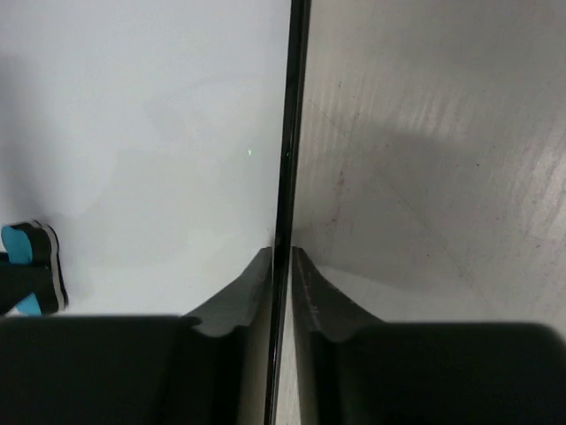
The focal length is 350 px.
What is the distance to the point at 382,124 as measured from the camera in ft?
0.41

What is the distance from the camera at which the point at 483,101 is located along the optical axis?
0.11m

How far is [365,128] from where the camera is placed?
5.05 inches

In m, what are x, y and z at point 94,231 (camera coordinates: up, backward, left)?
(-0.010, -0.235, 0.130)

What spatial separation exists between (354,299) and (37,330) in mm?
129

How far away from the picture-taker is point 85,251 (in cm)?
24.7

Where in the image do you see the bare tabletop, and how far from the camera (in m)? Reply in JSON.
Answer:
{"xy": [424, 133], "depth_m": 0.118}

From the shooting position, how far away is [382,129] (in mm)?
125

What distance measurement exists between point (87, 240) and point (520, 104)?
0.842 ft

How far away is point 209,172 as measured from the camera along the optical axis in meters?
0.17

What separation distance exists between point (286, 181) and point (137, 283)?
0.14m

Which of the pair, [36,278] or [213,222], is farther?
[36,278]

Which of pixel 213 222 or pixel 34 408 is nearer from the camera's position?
pixel 34 408

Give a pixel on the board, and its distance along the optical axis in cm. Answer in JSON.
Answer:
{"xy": [133, 133], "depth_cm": 19.1}

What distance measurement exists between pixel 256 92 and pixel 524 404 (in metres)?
0.14

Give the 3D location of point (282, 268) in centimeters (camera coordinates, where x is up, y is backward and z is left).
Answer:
(-2.3, -15.5, 0.1)

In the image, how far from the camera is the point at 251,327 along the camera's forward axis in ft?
0.24

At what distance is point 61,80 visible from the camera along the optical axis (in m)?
0.21

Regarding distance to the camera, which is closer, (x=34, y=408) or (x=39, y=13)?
(x=34, y=408)

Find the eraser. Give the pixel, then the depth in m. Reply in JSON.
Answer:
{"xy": [19, 242], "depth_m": 0.238}
